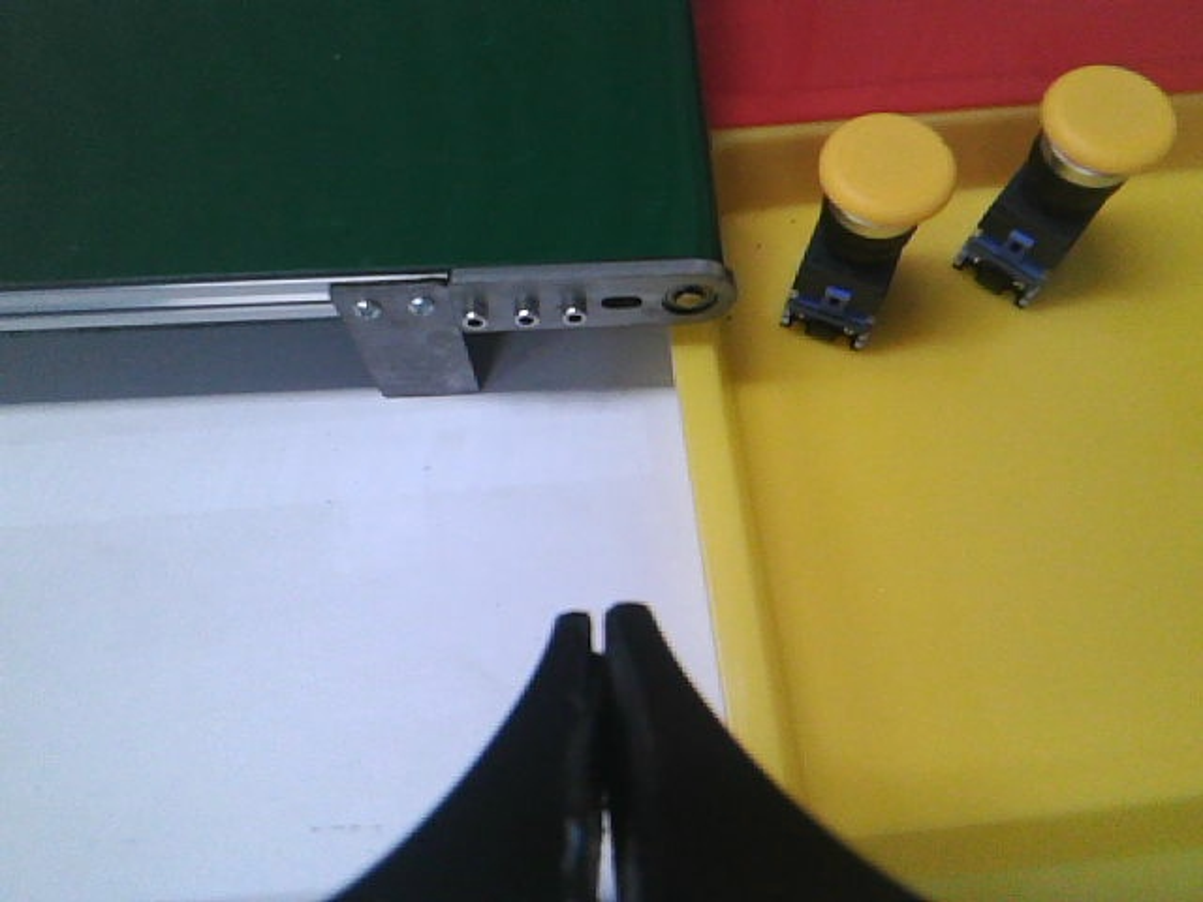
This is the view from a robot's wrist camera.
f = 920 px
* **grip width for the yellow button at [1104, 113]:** 37 mm
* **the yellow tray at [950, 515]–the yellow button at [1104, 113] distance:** 127 mm
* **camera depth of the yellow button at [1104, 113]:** 268 mm
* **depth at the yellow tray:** 299 mm
